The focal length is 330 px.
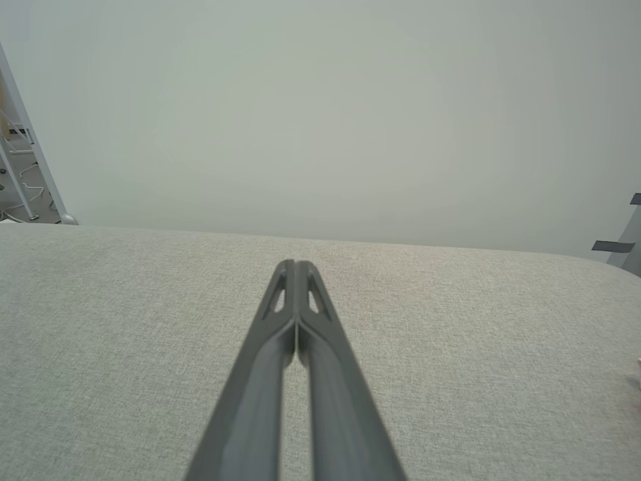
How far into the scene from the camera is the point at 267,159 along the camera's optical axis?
1.764ft

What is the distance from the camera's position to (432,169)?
1.732 feet

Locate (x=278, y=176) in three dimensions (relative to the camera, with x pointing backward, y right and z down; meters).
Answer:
(-0.550, -0.072, -0.109)

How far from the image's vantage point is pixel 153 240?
0.403 m

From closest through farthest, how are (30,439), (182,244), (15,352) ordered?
(30,439) < (15,352) < (182,244)

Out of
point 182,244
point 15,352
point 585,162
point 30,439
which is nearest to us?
point 30,439

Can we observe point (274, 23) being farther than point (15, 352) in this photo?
Yes

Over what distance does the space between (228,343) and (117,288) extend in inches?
5.94

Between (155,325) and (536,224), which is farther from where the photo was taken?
(536,224)

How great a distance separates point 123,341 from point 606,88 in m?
0.653

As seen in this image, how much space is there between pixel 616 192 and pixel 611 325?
1.075ft

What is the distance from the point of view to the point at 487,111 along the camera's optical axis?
0.484m

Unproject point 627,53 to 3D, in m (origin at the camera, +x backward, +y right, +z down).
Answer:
(-0.439, 0.395, -0.241)

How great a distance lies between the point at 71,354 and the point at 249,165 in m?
0.382

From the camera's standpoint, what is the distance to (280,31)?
0.446m

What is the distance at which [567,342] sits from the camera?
11.49 inches

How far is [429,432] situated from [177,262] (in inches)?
11.62

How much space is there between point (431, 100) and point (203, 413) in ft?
1.557

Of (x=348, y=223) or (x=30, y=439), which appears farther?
(x=348, y=223)

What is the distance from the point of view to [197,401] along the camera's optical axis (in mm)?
220

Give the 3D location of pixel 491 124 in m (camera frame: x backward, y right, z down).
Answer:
(-0.492, 0.243, -0.166)

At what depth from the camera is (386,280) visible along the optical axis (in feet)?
1.153

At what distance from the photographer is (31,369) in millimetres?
229
